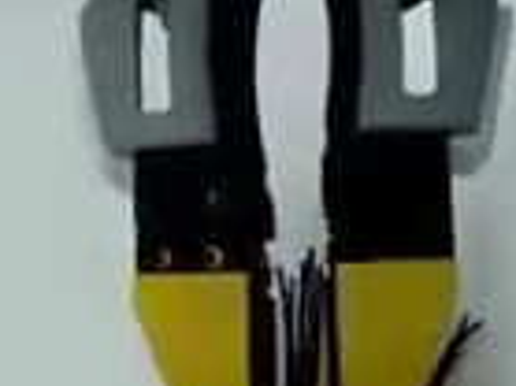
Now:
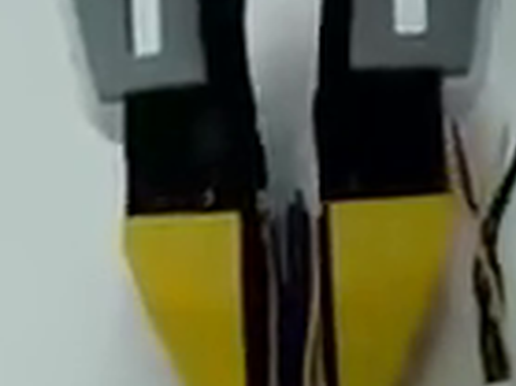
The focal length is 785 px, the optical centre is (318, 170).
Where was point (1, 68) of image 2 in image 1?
[22, 194]
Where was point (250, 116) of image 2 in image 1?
moved
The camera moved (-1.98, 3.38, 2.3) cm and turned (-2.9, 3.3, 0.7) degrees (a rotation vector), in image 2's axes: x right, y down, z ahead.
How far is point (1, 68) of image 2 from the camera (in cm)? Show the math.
Same point in image 1: (22, 194)
Lens distortion: too large to triangulate
Estimated depth ~ 27.1 cm
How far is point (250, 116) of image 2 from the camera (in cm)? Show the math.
Same point in image 1: it moved, so can't triangulate
Estimated depth ~ 14.5 cm
